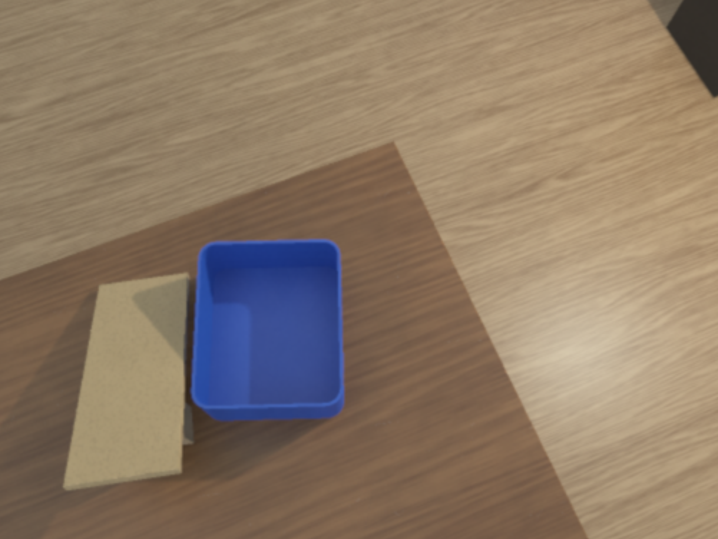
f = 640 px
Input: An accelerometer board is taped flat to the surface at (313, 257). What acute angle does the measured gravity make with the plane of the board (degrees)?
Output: 0
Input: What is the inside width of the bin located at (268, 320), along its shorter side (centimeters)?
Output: 14
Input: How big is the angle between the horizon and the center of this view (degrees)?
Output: 67
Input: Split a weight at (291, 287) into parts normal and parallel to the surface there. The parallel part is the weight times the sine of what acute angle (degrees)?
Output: 0
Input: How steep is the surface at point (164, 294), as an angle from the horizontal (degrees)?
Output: 24
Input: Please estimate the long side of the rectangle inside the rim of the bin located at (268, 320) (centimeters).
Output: 17
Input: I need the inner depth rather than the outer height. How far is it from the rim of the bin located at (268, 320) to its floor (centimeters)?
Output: 6
